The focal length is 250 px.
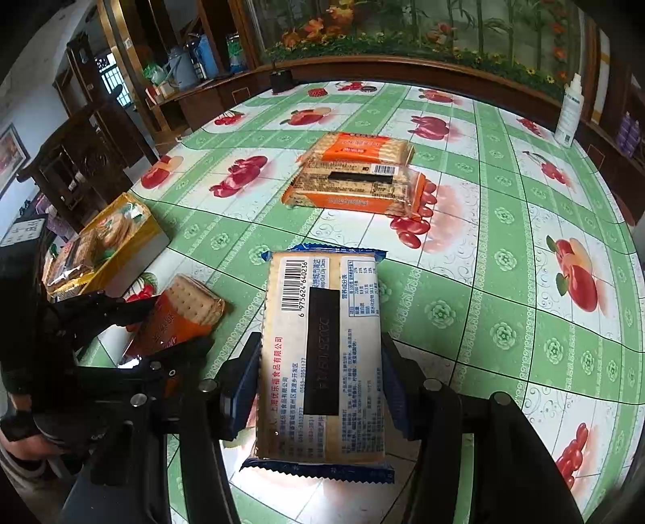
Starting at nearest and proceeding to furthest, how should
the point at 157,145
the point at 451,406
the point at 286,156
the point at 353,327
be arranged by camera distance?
the point at 451,406 → the point at 353,327 → the point at 286,156 → the point at 157,145

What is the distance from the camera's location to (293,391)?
0.09 meters

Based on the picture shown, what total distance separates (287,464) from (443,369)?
106 mm

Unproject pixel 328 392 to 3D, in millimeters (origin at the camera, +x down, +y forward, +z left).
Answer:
(48, 92, -4)

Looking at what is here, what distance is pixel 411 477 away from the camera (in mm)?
98

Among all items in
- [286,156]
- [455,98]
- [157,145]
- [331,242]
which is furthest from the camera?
[157,145]

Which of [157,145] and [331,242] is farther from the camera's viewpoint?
[157,145]

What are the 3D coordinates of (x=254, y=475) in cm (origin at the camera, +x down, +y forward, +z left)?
(12.4, 11.0, 4.0)

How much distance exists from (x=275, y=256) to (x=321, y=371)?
0.06 meters

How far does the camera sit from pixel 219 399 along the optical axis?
0.07 m

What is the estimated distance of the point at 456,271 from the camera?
0.542 ft

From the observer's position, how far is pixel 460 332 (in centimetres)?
14.1

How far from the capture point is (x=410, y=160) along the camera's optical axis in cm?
24.7

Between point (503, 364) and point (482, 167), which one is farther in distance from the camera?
point (482, 167)

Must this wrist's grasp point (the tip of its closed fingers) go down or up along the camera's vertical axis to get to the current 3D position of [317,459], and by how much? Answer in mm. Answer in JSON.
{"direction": "down", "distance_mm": 37}

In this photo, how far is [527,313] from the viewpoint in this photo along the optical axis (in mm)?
135

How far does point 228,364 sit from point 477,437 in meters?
0.10

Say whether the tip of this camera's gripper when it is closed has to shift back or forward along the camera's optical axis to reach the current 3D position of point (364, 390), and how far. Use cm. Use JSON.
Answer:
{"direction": "back", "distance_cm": 3.8}

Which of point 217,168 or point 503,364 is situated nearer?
point 503,364

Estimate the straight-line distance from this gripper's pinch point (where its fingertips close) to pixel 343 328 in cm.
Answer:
2.8

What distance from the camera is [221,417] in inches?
2.61

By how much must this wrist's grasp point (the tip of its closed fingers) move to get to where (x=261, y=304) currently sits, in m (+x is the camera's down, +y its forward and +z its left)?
(-0.013, 0.047, 0.043)

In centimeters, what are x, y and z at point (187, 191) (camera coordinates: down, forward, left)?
(-10.9, 29.0, 17.8)

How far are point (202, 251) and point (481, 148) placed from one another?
363 millimetres

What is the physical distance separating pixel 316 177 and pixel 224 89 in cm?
138.9

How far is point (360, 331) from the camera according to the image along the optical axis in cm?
10.5

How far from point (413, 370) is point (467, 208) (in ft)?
0.59
